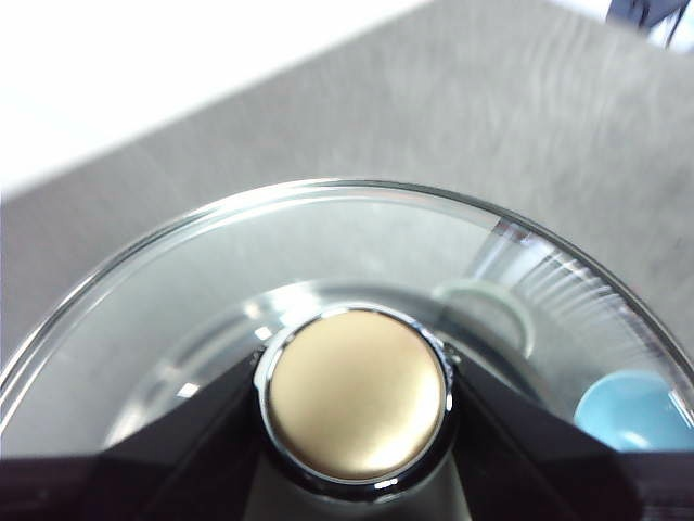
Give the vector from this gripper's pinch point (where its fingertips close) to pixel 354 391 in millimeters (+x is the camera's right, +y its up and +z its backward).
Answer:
(0, 2, 38)

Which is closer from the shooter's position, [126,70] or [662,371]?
[662,371]

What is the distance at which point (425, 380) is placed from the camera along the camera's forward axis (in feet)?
0.32

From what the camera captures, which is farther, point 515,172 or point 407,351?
point 515,172

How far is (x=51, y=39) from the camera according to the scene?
1.660 ft

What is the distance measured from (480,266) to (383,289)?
43 millimetres

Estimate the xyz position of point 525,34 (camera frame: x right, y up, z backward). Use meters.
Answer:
(0.272, 0.362, -0.789)

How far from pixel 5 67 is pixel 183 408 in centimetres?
55.5

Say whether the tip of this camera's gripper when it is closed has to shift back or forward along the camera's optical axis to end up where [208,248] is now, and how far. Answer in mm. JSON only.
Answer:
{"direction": "forward", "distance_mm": 54}

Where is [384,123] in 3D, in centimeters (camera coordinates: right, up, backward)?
(3.9, 18.1, -64.8)

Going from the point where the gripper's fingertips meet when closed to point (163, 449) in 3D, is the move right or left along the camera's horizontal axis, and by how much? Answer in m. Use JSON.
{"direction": "left", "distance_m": 0.031}

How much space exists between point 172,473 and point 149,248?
0.12 metres

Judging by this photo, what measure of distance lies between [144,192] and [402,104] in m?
0.35

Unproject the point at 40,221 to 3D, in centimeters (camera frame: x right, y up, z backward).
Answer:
(-34.3, 4.3, -54.1)

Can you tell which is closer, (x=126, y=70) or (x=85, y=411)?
(x=85, y=411)

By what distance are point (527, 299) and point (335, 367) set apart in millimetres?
127

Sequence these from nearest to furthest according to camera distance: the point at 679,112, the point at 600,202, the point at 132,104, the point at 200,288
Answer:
the point at 200,288, the point at 600,202, the point at 132,104, the point at 679,112

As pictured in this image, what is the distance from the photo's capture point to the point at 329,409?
9.3cm

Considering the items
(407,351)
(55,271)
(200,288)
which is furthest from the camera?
(55,271)

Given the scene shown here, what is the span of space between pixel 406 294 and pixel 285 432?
0.13m

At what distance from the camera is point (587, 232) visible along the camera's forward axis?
1.709ft

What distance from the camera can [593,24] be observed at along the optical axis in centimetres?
80.7

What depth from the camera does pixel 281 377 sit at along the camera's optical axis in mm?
97

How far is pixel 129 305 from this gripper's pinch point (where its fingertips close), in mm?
92

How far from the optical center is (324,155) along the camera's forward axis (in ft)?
1.99

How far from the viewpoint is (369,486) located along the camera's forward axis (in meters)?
0.09

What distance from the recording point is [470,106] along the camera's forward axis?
667mm
